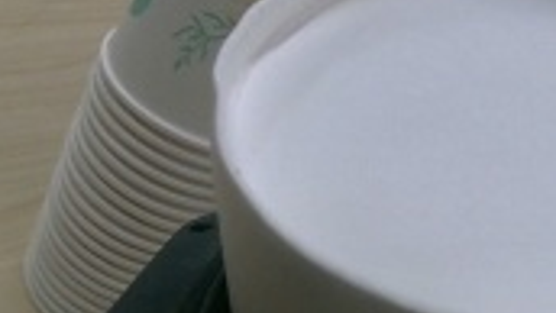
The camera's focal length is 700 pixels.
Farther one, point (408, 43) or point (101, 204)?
point (101, 204)
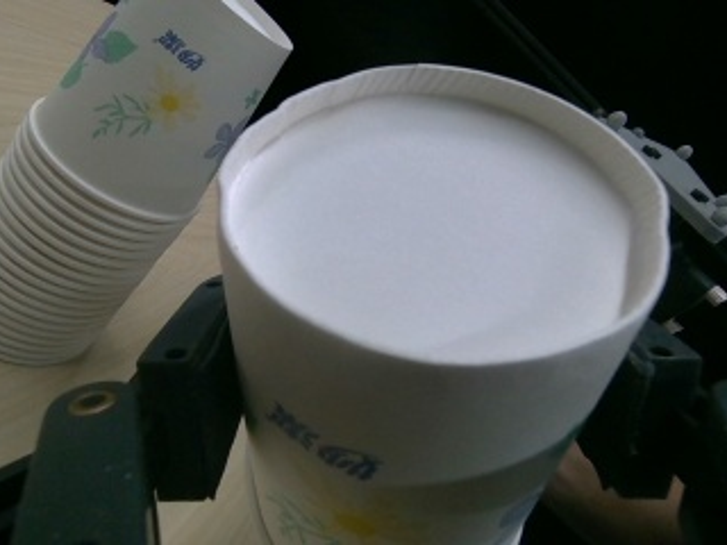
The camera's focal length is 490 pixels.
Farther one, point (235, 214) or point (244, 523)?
point (244, 523)
